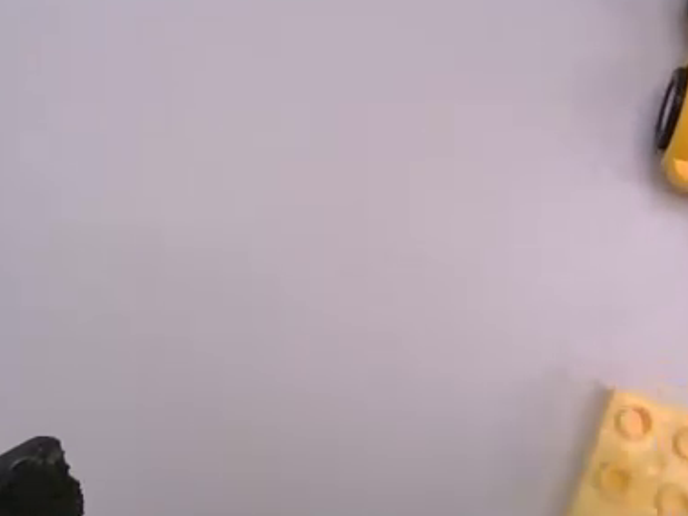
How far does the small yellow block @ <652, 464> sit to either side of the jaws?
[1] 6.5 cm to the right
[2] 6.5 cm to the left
1
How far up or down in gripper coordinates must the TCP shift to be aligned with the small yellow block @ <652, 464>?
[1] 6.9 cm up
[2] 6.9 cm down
2
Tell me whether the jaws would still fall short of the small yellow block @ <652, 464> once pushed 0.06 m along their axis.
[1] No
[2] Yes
2
